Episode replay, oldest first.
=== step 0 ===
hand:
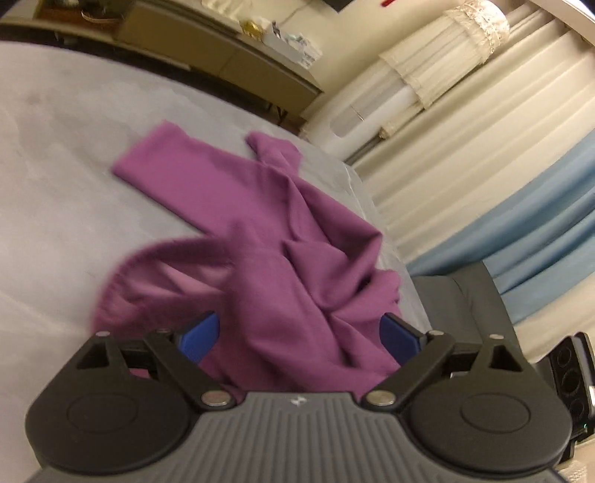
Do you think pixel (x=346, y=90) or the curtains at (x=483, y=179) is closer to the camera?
the curtains at (x=483, y=179)
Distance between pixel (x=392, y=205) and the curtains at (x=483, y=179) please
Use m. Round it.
approx. 0.7 meters
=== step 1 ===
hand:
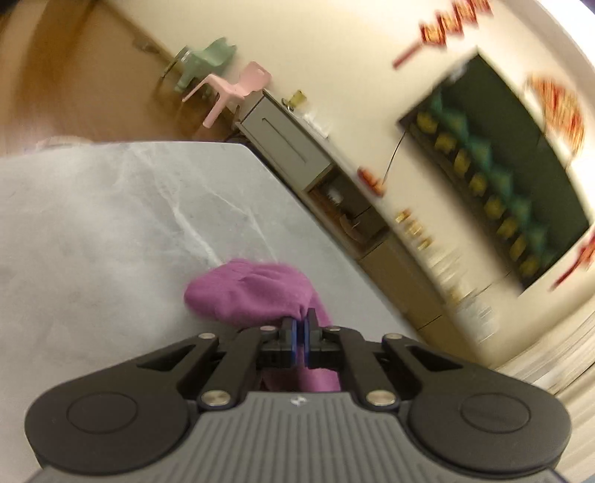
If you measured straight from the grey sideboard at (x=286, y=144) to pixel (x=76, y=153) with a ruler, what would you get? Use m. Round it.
approx. 1.4 meters
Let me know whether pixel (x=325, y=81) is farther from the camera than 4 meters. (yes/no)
no
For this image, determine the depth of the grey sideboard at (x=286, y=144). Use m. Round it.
approx. 1.6 meters
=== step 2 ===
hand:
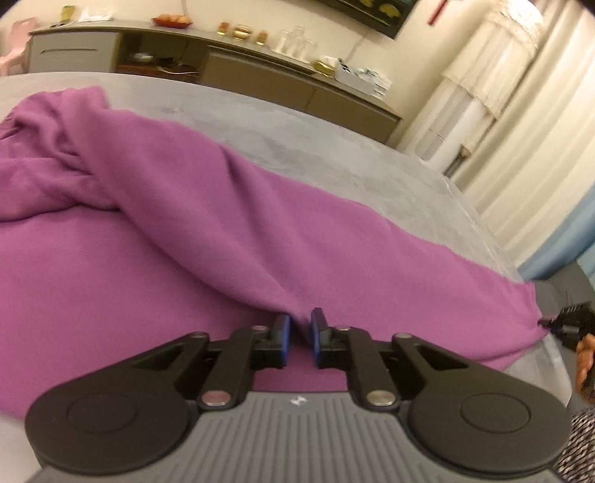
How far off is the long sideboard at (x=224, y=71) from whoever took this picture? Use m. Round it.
approx. 1.1 meters
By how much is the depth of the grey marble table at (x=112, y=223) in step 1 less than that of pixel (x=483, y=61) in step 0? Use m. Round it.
1.0 meters
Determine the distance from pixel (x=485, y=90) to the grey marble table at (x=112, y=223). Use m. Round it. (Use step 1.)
approx. 2.0 meters
